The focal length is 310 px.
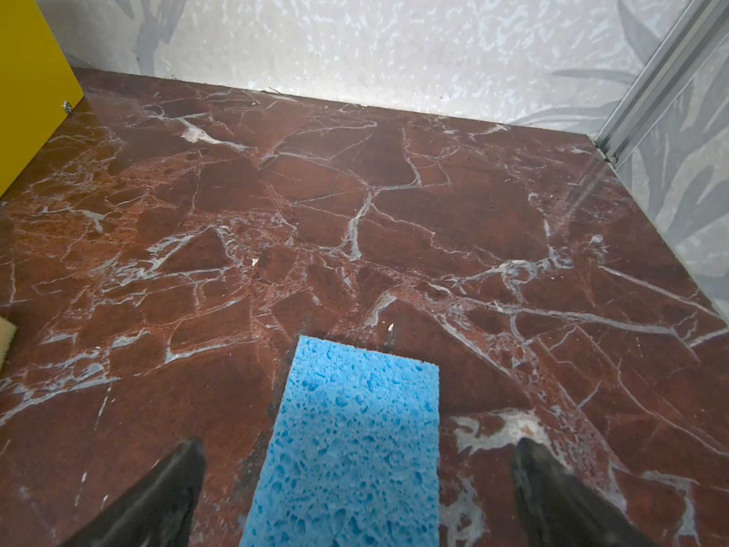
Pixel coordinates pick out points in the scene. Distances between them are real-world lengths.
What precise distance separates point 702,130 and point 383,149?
0.329 m

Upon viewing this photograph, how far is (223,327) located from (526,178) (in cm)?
30.3

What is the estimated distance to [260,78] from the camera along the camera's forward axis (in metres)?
0.386

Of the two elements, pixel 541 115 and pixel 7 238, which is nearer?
pixel 7 238

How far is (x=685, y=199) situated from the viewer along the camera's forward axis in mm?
339

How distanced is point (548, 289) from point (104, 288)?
299 millimetres

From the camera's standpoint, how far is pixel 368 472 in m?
0.134

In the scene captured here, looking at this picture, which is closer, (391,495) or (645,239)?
(391,495)

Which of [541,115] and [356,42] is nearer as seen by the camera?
[356,42]

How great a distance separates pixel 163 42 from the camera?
36.0 cm

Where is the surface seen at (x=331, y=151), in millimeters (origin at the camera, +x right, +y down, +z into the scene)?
(-33, -112, 302)

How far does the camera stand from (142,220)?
221 mm

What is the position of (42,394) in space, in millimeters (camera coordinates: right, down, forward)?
(-161, 56, 147)

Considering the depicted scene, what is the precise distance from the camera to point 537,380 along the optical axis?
18.6 centimetres

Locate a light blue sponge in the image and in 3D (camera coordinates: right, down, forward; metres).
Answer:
[350,441], at (-0.007, 0.072, 0.141)

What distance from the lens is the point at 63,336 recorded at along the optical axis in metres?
0.165

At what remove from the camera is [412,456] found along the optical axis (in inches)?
5.52

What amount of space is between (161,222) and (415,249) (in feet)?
0.621
